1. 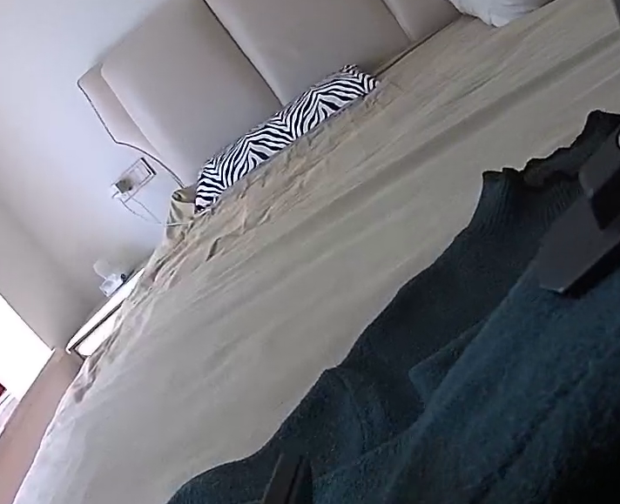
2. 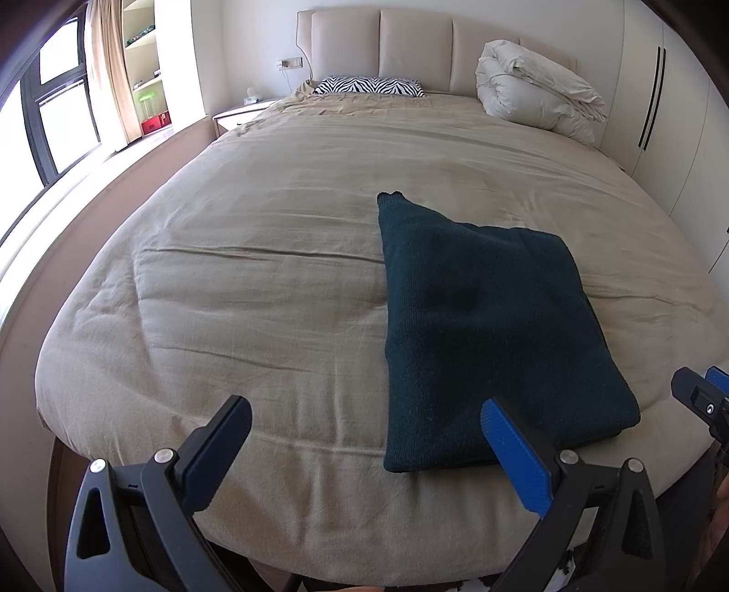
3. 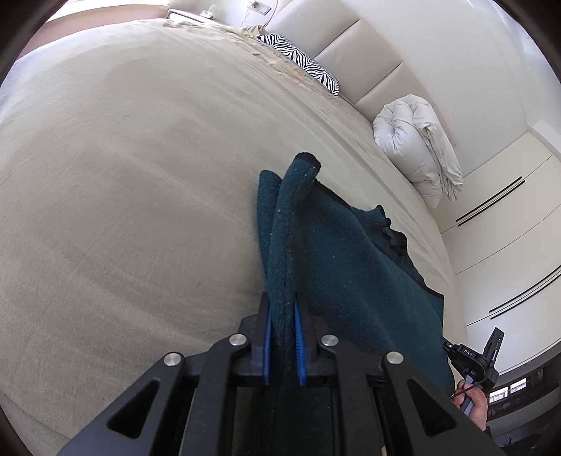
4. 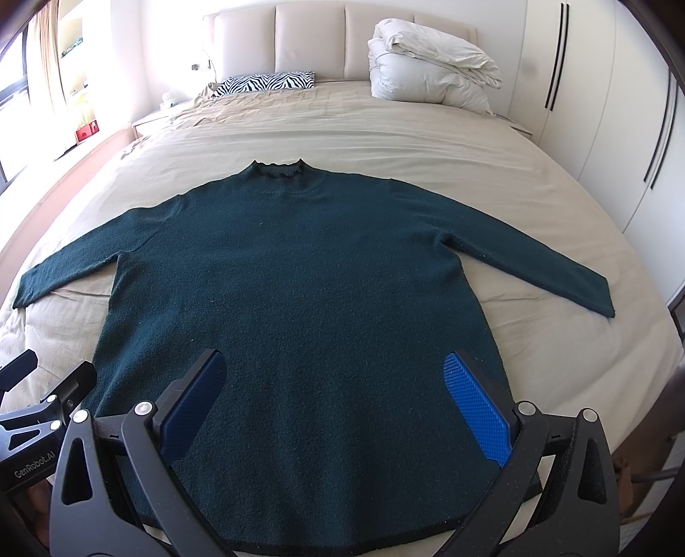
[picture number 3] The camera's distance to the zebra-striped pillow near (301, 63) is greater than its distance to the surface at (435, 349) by 2.0 ft.
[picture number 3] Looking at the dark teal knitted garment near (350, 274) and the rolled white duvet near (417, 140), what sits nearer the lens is the dark teal knitted garment.
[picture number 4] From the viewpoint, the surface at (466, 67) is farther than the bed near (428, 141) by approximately 0.6 ft.
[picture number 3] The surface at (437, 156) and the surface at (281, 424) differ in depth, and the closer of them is the surface at (281, 424).
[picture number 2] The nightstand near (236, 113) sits 4.2 ft from the camera.
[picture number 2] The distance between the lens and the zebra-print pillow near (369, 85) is 3.7 ft.
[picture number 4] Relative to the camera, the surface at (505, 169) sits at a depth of 1.8 ft.
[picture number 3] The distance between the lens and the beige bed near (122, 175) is 0.3 ft.
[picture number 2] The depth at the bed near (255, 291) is 0.9 ft.
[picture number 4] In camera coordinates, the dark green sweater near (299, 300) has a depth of 0.9 ft.
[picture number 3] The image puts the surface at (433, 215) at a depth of 6.1 ft.
